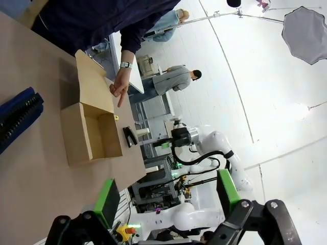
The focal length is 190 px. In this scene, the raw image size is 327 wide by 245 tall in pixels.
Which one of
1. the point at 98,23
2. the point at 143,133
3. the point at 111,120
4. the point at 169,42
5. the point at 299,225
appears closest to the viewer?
the point at 98,23

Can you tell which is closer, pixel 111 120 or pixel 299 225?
pixel 111 120

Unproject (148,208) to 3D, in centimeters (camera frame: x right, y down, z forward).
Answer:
(-25.0, 138.4, 284.9)

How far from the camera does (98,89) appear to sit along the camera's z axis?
666 millimetres

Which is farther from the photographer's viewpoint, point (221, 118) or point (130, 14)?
point (221, 118)

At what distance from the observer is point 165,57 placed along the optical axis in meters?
4.504

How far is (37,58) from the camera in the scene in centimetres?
45.1

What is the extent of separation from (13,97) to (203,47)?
4567mm

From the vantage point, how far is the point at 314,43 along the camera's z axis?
117.7 centimetres

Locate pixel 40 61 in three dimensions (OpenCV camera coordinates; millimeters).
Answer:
(-388, -200, 468)

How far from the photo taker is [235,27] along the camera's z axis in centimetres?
408.9

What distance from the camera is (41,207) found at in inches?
13.85

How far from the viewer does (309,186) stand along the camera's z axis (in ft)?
10.939

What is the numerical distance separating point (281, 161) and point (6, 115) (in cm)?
461.2

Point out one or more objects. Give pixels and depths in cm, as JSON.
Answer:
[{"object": "box", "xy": [94, 128], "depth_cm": 72.9}]

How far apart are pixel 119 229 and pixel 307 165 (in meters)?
4.496

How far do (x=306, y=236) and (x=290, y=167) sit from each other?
5.912ft

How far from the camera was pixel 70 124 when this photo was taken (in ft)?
1.717
